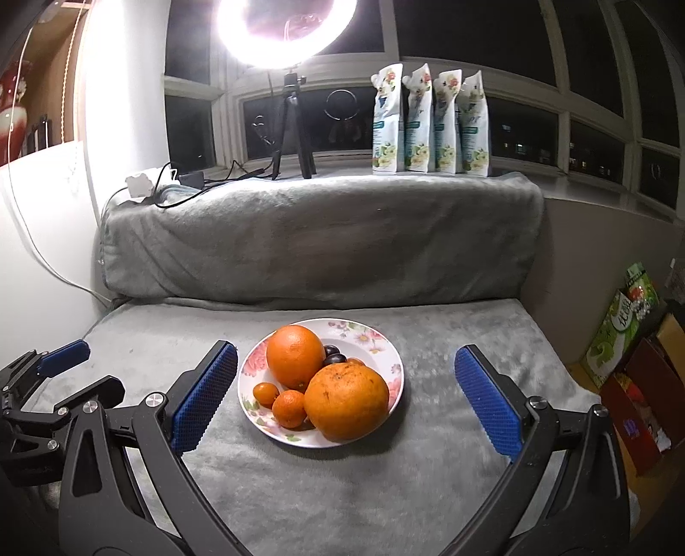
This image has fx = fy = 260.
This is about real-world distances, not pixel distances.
distance between the point at 406,387 and the point at 383,93 - 51 cm
distance camera to the point at 406,387 - 27 cm
the point at 200,475 depth - 17 cm
front-most of the point at 383,93, the point at 180,154 - The point at 383,93
deeper of the point at 311,298 and the point at 335,483 - The point at 311,298
